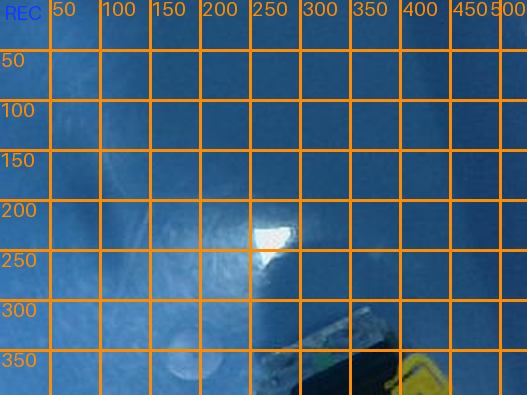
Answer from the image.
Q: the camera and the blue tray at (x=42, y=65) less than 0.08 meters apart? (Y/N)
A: N
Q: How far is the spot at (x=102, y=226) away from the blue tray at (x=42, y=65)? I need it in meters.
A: 0.043
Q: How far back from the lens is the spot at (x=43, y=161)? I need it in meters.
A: 0.209
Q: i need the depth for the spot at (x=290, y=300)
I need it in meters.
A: 0.218
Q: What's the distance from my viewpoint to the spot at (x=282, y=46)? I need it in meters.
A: 0.203
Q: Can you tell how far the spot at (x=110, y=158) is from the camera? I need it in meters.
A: 0.209
